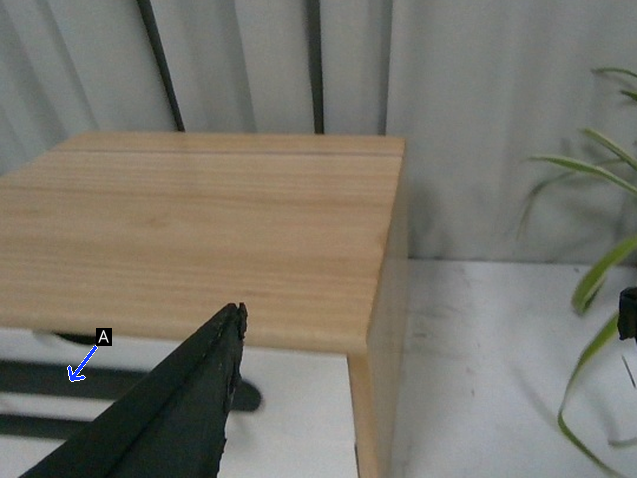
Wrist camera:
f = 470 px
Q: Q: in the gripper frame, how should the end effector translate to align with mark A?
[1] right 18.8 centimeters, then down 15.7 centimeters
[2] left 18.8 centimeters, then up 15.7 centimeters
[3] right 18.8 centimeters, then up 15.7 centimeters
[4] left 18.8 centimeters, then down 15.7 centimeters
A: [4] left 18.8 centimeters, then down 15.7 centimeters
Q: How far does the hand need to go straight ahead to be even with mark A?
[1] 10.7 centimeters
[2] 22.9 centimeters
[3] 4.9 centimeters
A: [1] 10.7 centimeters
